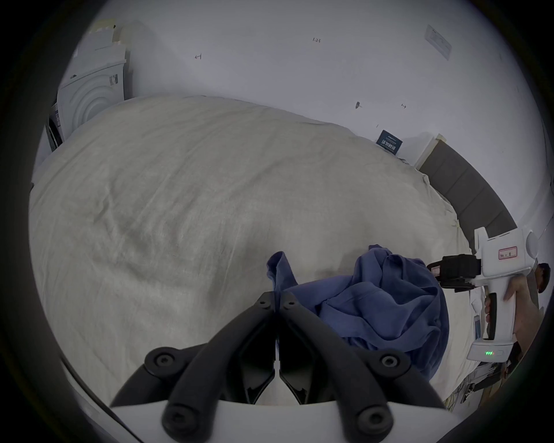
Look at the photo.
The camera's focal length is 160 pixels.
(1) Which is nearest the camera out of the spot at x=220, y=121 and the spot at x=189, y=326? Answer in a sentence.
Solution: Out of the spot at x=220, y=121 and the spot at x=189, y=326, closest to the camera is the spot at x=189, y=326.
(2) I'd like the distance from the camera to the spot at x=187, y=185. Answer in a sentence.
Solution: Seen from the camera, the spot at x=187, y=185 lies at a depth of 235 millimetres.
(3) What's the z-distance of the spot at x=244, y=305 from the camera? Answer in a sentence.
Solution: The spot at x=244, y=305 has a depth from the camera of 158 millimetres.
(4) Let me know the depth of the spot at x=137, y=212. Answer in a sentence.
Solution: The spot at x=137, y=212 sits 181 millimetres from the camera.
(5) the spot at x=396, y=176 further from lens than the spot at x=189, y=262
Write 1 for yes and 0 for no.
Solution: 1
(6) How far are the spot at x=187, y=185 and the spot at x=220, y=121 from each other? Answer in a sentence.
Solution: The distance separating the spot at x=187, y=185 and the spot at x=220, y=121 is roughly 321 millimetres.
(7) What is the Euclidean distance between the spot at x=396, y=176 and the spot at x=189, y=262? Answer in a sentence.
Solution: The real-world distance between the spot at x=396, y=176 and the spot at x=189, y=262 is approximately 714 millimetres.
